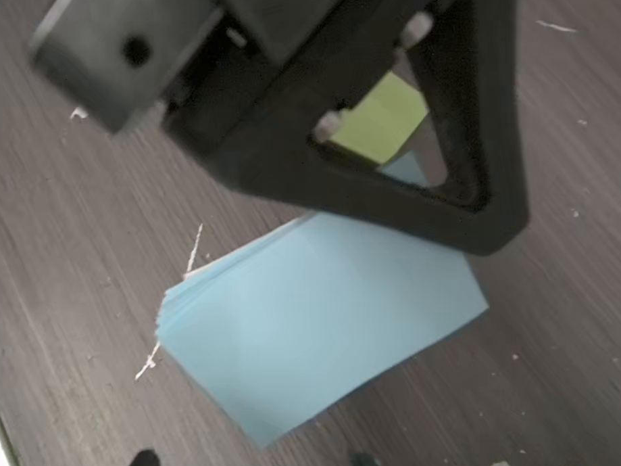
range to the spot at (28, 214): 22.7 centimeters
range to the spot at (334, 350): 12.5 centimeters
range to the spot at (578, 137): 27.5 centimeters
range to the spot at (576, 289): 25.2 centimeters
